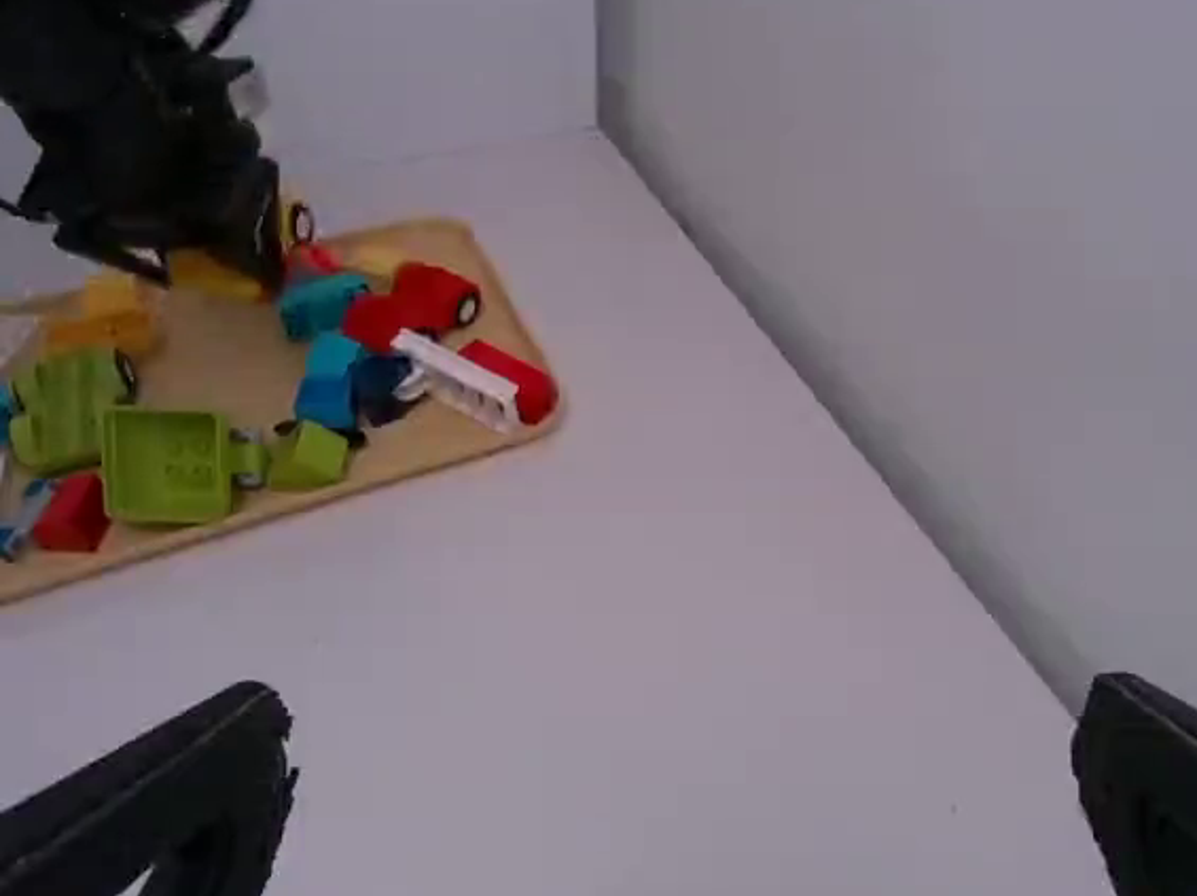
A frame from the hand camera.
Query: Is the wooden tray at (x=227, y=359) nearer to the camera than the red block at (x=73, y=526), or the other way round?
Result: The red block.
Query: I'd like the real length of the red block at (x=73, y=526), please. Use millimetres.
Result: 42 millimetres.
